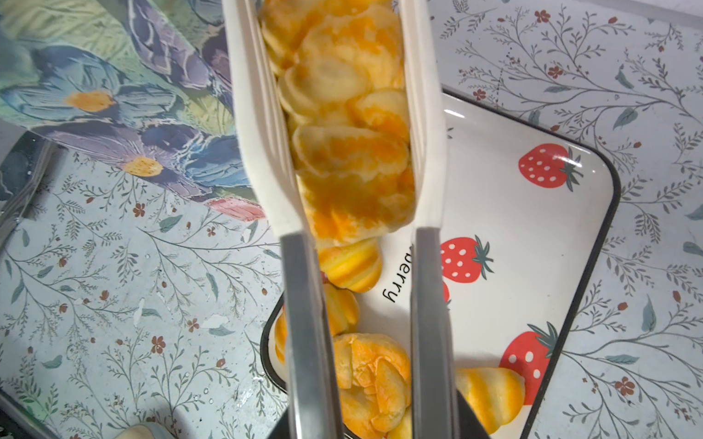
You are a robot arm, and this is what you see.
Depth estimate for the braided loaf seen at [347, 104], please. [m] 0.107 meters
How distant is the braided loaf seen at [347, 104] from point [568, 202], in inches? 12.0 inches
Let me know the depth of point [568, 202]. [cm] 30.6 centimeters
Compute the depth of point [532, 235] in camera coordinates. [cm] 30.7 centimeters
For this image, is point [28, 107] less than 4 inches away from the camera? no
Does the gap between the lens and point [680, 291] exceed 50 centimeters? no
